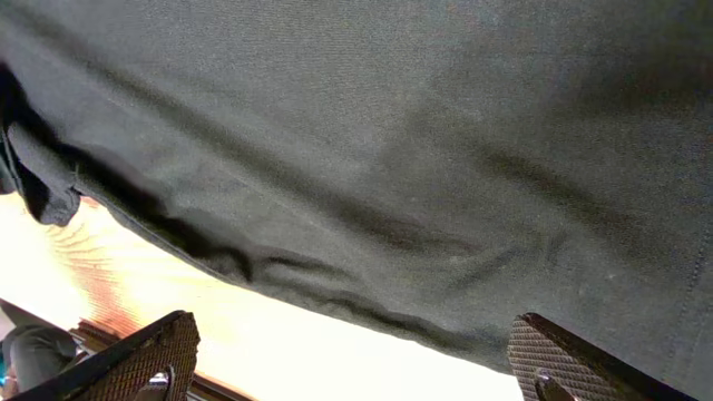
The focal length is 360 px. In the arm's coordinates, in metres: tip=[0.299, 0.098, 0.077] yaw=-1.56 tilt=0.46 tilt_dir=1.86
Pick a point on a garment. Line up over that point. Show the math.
Garment: pixel (419, 165)
Going straight down, the gripper lands at: (437, 185)
Gap right in the image ≈ -0.009 m
Gap up in the image ≈ 0.008 m
Image right, in the arm's axes = (cos(yaw), sin(yaw)) = (cos(-1.56), sin(-1.56)) = (0.011, -1.000)
Image up, in the arm's axes = (-sin(yaw), cos(yaw)) = (1.000, 0.011)
Move = gap right * image right + gap up * image up = -0.009 * (0.011, -1.000) + 0.008 * (1.000, 0.011) = (0.008, 0.009) m
Target = tip + move = (0.299, 0.098) + (0.008, 0.009) = (0.307, 0.107) m
Length of the move = sqrt(0.008^2 + 0.009^2) = 0.012 m
Already lined up (within 0.02 m)? 0.012 < 0.02, so yes
